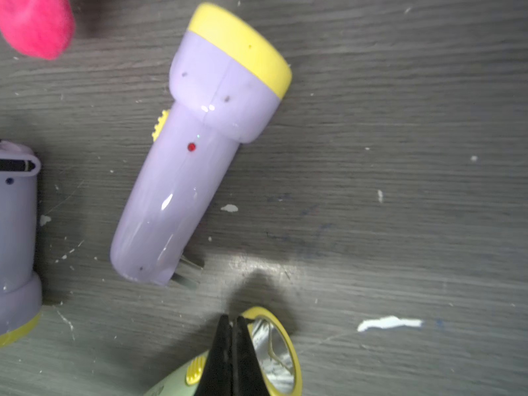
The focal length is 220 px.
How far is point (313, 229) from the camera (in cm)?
12.2
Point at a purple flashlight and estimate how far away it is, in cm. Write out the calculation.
Pixel: (192, 161)
Endpoints: (140, 281), (251, 27)
Size in the image = √((251 − 140)² + (281 − 27)²) = 277 px
Actual size ≈ 11.6 cm
Distance = focal length × actual size / size in the image = 220 × 11.6 / 277 = 9.2 cm
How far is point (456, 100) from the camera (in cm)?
9.8
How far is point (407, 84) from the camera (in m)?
0.10
